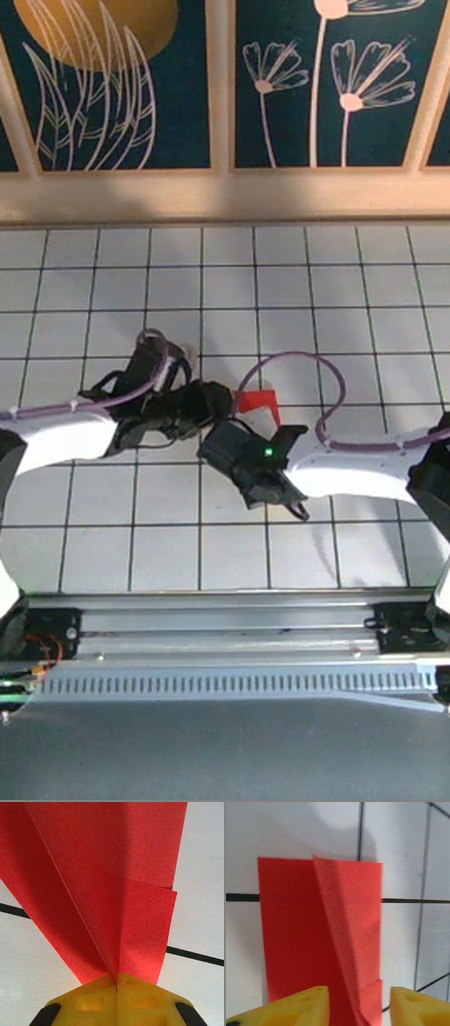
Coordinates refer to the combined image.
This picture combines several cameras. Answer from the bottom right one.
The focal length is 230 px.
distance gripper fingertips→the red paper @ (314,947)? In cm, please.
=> 5.7 centimetres.
